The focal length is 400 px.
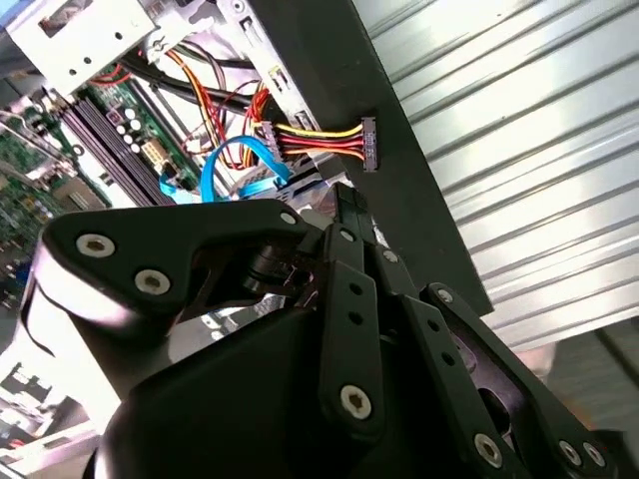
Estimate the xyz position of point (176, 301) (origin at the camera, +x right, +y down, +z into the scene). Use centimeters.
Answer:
(-2.6, 1.2, 7.1)

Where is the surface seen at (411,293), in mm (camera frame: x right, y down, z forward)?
(27, 16, 115)

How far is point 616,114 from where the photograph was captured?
34.0 centimetres

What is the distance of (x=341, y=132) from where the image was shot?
181 mm

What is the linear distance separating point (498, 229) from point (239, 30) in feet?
1.095

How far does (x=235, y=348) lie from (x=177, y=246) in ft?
0.084

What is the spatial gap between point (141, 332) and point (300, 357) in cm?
3.0

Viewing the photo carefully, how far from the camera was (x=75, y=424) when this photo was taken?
1.108 feet

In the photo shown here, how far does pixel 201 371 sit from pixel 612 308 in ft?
1.729

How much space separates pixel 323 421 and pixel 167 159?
338 mm

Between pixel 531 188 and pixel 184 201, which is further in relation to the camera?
pixel 531 188

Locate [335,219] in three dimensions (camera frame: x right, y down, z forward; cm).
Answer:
(0.6, -0.7, 14.1)

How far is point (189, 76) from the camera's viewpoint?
271mm

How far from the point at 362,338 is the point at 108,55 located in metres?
0.176

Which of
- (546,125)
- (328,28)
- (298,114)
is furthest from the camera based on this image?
(546,125)

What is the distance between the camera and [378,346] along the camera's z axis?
0.080 metres

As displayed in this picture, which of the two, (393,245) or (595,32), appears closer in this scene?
(393,245)

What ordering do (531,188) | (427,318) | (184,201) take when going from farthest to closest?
(531,188)
(184,201)
(427,318)

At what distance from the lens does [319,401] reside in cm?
6.2

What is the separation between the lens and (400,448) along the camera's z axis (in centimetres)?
6.9

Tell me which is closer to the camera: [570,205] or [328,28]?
[328,28]

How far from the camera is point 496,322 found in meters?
0.467

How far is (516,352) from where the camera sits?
49.0cm
